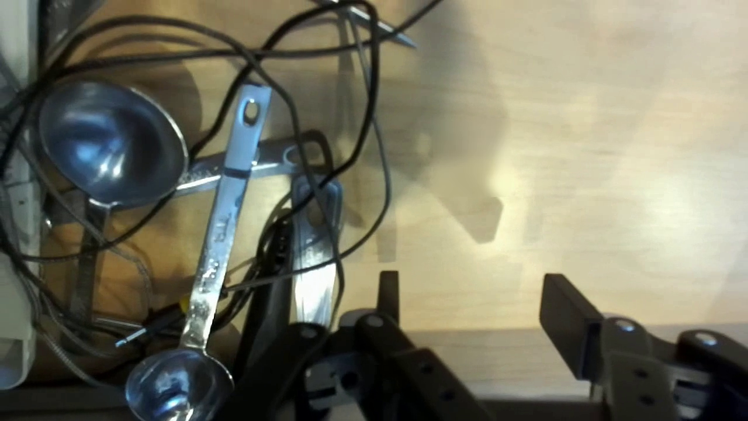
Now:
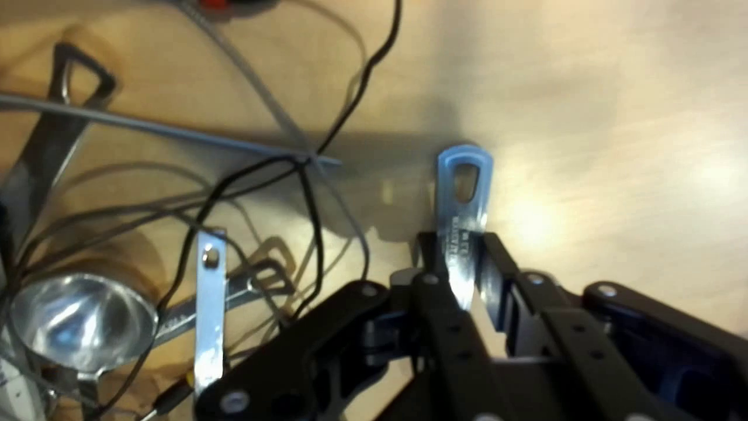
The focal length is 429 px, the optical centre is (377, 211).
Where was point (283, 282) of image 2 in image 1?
[323, 158]
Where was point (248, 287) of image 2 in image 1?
[282, 159]
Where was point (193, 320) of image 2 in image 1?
[217, 181]
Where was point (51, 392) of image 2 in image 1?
[48, 219]
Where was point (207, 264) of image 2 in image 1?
[245, 119]
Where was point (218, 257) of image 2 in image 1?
[258, 114]
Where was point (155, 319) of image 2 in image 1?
[183, 167]
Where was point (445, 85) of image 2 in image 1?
out of view
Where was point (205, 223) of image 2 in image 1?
[258, 77]
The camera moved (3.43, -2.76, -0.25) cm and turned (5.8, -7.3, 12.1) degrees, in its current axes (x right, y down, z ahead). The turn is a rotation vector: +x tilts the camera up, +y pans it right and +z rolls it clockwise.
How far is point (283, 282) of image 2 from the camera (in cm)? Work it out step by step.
Same point in image 1: (323, 158)
Lens distortion: small
With the camera's turn undone = (323, 158) rotated by (-5.8, 7.3, -12.1) degrees = (373, 208)
Shift in x = 373 - 283 = 90 px
Pixels from centre = 373 - 377 = -4 px
Depth = (focal length * move right - pixels from centre * move ahead) / shift = (429 * 3.43 - (-4) * (-0.25)) / 90 = (1471.47 - 1) / 90 = 1470.47 / 90 = 16.3 cm
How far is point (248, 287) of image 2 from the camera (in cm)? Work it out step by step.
Same point in image 1: (282, 159)
Lens distortion: small
With the camera's turn undone = (282, 159) rotated by (-5.8, 7.3, -12.1) degrees = (334, 218)
Shift in x = 334 - 248 = 86 px
Pixels from centre = 334 - 377 = -43 px
Depth = (focal length * move right - pixels from centre * move ahead) / shift = (429 * 3.43 - (-43) * (-0.25)) / 86 = (1471.47 - 10.75) / 86 = 1460.72 / 86 = 17.0 cm
